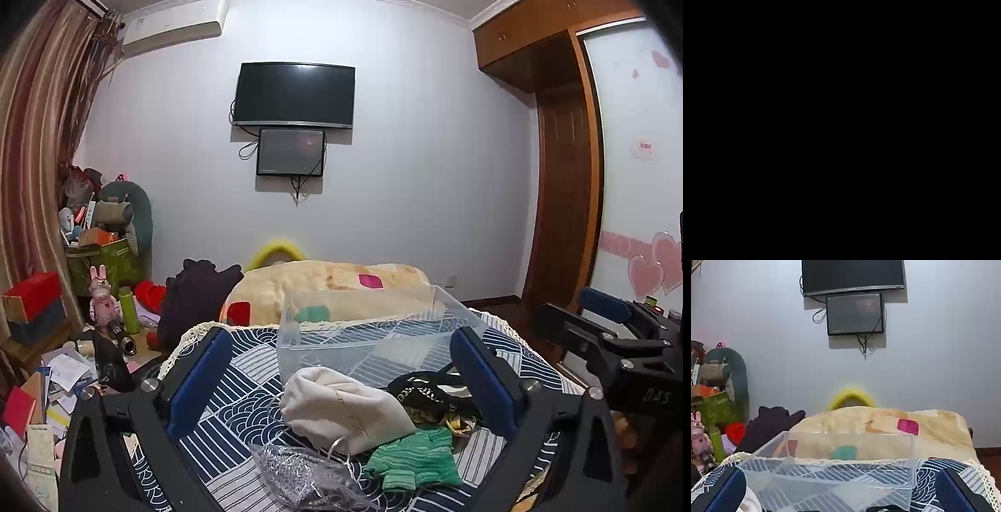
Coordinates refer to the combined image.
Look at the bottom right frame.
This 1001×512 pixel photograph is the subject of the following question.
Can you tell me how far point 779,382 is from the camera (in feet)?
5.84

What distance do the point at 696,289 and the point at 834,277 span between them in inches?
57.23

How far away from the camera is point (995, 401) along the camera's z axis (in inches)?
57.97

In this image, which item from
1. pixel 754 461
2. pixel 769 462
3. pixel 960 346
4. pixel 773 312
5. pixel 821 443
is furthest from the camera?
pixel 773 312

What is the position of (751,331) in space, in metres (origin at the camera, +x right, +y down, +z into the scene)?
(-0.778, -0.469, 1.743)

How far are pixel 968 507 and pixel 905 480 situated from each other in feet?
0.99

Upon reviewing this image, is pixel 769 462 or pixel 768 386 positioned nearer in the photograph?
pixel 769 462

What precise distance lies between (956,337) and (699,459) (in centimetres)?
178.6

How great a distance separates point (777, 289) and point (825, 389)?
0.89m

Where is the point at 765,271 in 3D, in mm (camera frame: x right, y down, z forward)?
(-656, -967, 1627)

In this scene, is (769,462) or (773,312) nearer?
(769,462)

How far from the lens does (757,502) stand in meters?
0.22

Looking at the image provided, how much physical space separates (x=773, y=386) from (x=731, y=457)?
52.95 inches

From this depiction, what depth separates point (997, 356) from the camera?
55.60 inches

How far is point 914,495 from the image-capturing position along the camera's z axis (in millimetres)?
303

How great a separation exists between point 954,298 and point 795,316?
118.5cm

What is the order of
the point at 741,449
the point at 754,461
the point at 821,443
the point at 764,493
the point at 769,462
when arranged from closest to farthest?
the point at 764,493
the point at 754,461
the point at 769,462
the point at 821,443
the point at 741,449

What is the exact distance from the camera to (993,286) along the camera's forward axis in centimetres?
131.7

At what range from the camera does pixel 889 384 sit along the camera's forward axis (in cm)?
162.1

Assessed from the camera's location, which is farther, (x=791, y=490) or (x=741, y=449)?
(x=741, y=449)

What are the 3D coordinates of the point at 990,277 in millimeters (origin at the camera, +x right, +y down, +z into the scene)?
(1075, -841, 1307)

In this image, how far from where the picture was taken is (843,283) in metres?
1.48

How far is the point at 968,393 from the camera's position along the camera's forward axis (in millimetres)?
1512
